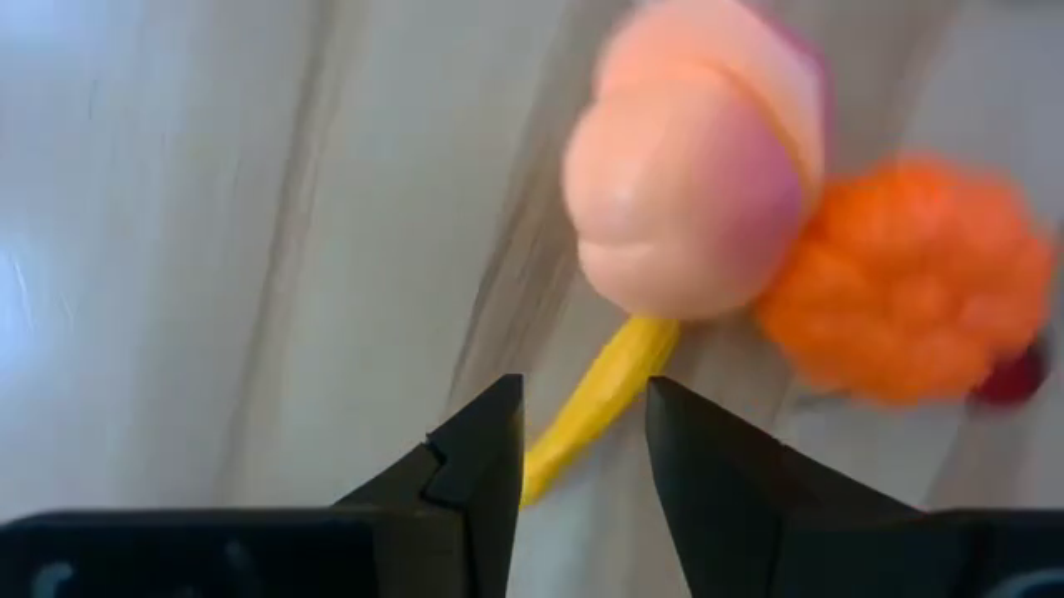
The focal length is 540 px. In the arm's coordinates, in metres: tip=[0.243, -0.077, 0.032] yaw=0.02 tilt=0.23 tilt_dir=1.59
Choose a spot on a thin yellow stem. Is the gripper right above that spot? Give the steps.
Thin yellow stem: at (592, 407)
Going straight down, the gripper lands at: (575, 363)
Gap right in the image ≈ 0.004 m
Gap up in the image ≈ -0.009 m
Image right, in the arm's axes = (cos(yaw), sin(yaw)) = (cos(0.02), sin(0.02)) = (1.000, 0.020)
Image up, in the arm's axes = (-sin(yaw), cos(yaw)) = (-0.020, 1.000)
Move = gap right × image right + gap up × image up = 0.004 × (1.000, 0.020) + (-0.009) × (-0.020, 1.000) = (0.004, -0.009) m
New position = tip + move = (0.243, -0.077) + (0.004, -0.009) = (0.247, -0.086) m
Length of the move = √(0.004² + (-0.009)²) = 0.010 m
Lined up (within 0.02 m)? 0.010 < 0.02, so yes
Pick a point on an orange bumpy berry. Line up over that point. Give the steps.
Orange bumpy berry: at (906, 284)
Going straight down, the gripper lands at: (575, 363)
Gap right in the image ≈ 0.058 m
Gap up in the image ≈ 0.024 m
Image right, in the arm's axes = (cos(yaw), sin(yaw)) = (cos(0.02), sin(0.02)) = (1.000, 0.020)
Image up, in the arm's axes = (-sin(yaw), cos(yaw)) = (-0.020, 1.000)
Move = gap right × image right + gap up × image up = 0.058 × (1.000, 0.020) + 0.024 × (-0.020, 1.000) = (0.058, 0.025) m
New position = tip + move = (0.243, -0.077) + (0.058, 0.025) = (0.301, -0.052) m
Length of the move = √(0.058² + 0.025²) = 0.063 m
Already lined up (within 0.02 m)? 0.063 ≥ 0.02, so no
